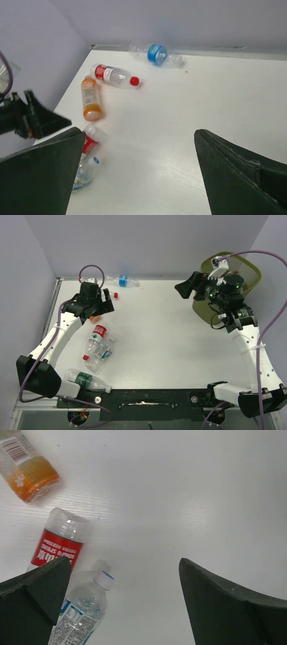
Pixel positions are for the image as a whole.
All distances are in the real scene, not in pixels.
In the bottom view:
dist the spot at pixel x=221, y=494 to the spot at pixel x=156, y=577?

0.213 m

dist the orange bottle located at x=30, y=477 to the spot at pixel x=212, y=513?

0.328 m

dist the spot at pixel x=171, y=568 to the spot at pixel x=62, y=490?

0.246 m

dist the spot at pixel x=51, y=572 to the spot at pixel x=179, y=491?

0.311 m

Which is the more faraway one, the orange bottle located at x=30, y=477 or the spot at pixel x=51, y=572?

the orange bottle located at x=30, y=477

